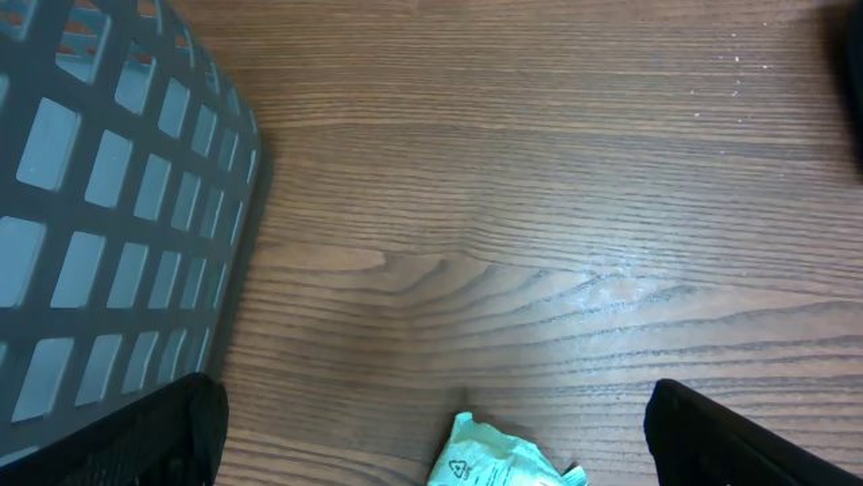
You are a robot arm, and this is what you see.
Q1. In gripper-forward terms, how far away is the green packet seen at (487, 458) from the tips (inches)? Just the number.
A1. 3.4

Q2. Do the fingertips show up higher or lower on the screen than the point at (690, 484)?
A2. higher

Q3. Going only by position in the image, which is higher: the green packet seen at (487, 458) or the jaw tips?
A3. the jaw tips

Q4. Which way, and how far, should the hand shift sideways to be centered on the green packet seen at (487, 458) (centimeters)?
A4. right 2.9

